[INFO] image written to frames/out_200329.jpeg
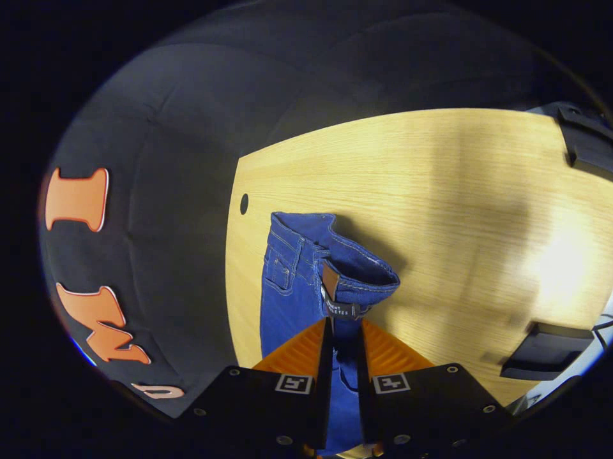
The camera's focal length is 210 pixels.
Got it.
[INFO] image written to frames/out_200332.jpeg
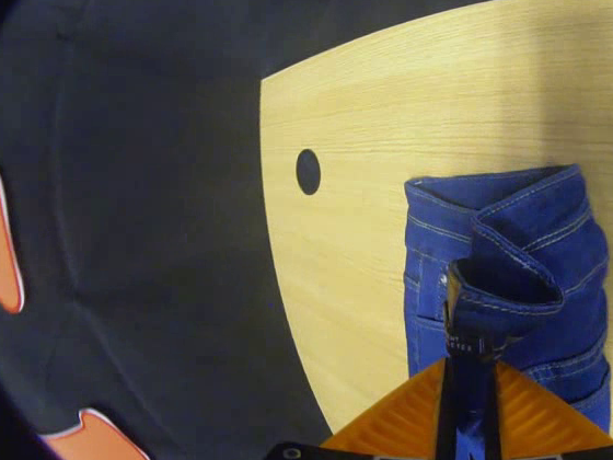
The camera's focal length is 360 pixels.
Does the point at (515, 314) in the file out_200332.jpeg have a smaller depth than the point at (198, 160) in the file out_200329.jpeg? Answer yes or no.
yes
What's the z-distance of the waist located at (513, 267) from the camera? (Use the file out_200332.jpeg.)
12.9 cm
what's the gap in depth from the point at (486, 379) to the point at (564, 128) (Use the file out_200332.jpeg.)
3.9 cm
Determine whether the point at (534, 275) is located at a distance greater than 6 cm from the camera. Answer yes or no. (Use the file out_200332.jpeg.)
yes
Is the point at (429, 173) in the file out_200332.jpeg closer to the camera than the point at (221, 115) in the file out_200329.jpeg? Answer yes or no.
yes
